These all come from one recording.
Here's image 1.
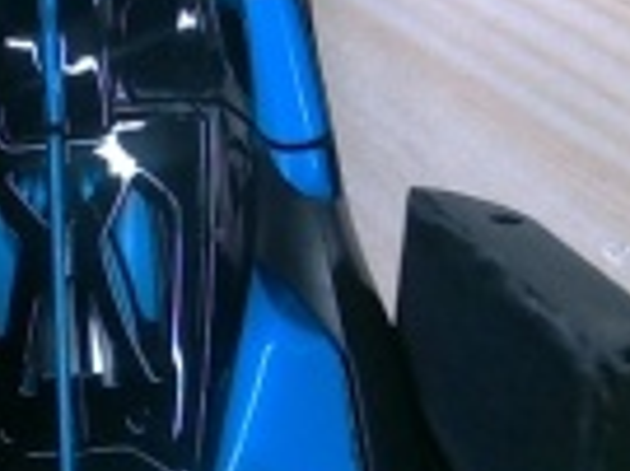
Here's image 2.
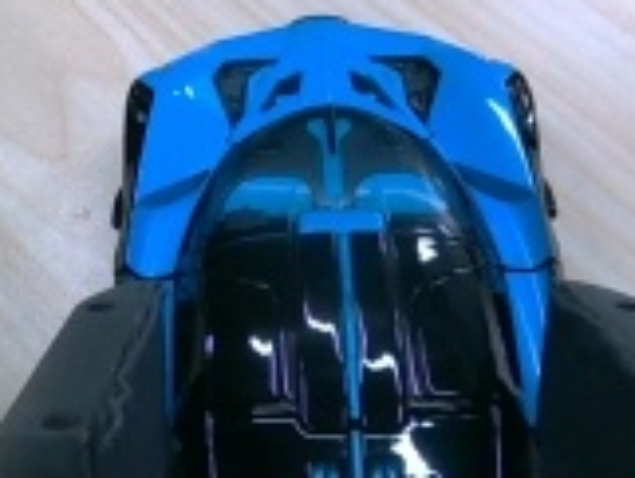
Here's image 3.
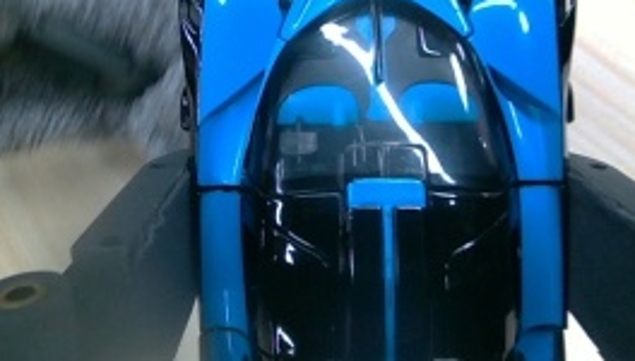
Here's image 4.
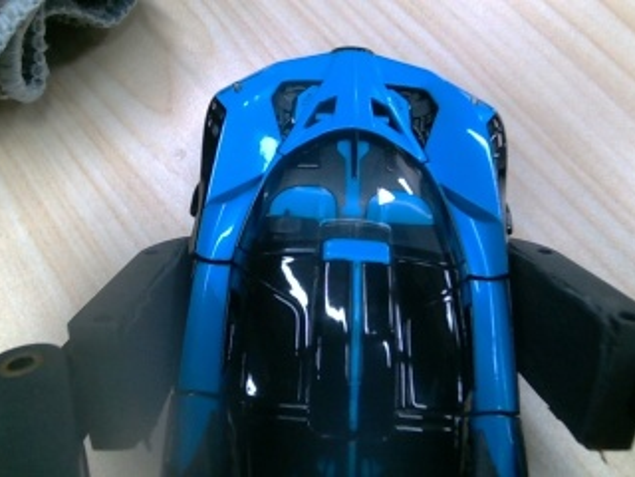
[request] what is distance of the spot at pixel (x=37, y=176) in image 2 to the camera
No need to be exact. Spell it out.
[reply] sixteen centimetres
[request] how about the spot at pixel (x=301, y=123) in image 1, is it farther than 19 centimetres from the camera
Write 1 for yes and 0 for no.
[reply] 0
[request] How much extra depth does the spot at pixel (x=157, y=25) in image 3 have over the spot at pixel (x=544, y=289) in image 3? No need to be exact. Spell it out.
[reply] eight centimetres
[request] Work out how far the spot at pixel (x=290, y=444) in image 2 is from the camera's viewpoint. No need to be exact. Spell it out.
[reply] ten centimetres
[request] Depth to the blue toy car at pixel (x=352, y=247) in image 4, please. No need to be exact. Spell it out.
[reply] seven centimetres
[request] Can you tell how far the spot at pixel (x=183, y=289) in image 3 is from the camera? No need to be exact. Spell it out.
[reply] eight centimetres
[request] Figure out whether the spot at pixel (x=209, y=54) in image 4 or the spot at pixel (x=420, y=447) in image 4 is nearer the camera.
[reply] the spot at pixel (x=420, y=447) in image 4
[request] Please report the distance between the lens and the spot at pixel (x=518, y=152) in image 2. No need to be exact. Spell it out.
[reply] thirteen centimetres
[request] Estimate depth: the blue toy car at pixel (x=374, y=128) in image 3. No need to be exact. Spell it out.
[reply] seven centimetres
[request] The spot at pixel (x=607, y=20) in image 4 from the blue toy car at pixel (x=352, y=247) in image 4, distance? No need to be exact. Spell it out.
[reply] thirteen centimetres
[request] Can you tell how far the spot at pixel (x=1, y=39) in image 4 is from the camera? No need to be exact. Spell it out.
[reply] nine centimetres
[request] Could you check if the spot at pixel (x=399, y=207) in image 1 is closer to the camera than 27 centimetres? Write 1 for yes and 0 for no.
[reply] 1
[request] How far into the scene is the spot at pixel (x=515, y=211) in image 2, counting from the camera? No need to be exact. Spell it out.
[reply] twelve centimetres
